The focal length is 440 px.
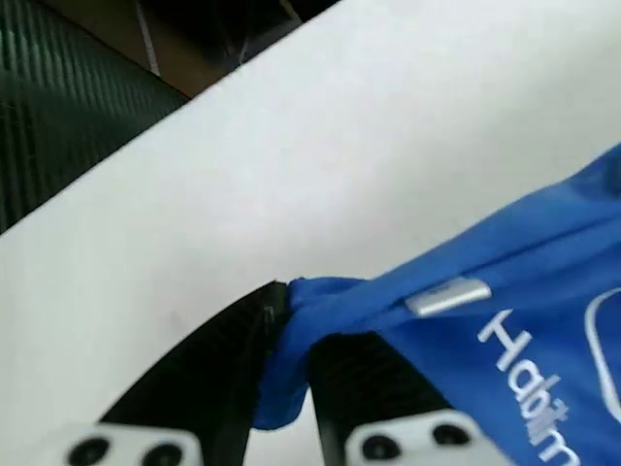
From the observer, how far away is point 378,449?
7.6cm

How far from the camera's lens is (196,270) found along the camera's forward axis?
0.33 meters

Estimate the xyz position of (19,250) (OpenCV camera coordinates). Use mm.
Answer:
(-285, 18, 432)

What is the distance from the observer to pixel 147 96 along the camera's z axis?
3.671ft

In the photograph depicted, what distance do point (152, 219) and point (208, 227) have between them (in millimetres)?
58

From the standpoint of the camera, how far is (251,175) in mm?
328

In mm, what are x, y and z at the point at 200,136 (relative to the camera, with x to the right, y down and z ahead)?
(-90, -79, 359)

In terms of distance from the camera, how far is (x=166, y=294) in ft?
1.12

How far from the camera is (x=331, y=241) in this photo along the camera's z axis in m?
0.29

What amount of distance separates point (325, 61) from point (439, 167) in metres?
0.12

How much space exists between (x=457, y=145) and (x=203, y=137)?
20.0cm

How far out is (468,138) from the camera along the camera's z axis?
266mm

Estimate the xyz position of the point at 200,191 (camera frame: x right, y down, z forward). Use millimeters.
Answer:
(-87, -32, 346)

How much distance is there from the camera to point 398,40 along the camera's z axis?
0.982 ft

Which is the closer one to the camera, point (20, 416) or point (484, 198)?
point (484, 198)

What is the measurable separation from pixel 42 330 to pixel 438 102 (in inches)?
14.99

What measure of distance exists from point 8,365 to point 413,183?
0.40 meters

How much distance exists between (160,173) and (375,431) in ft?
1.10

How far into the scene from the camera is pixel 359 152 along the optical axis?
0.29m

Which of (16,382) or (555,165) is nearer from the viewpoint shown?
(555,165)

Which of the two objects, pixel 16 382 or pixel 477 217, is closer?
pixel 477 217
